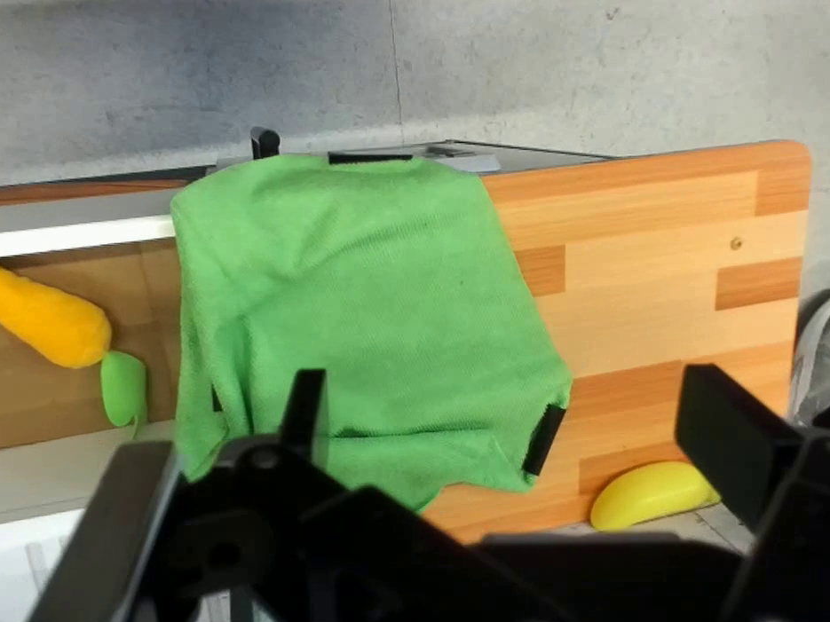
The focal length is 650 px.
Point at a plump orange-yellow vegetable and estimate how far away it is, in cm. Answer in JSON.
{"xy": [37, 315], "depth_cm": 40.1}
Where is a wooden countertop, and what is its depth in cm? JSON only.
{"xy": [654, 293], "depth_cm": 42.7}
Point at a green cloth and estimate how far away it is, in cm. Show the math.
Location: (379, 302)
Endpoints: (180, 335), (547, 330)
Size in the image = √((547 − 180)² + (335 − 330)²) = 367 px
Physical size ≈ 22.2 cm
Distance = focal length × physical size ÷ size in the image = 650 × 22.2 ÷ 367 = 39.3 cm
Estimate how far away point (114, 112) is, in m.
0.86
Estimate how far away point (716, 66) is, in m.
1.01
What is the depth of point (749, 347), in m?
0.45
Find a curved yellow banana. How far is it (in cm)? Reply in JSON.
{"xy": [650, 498], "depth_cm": 46.4}
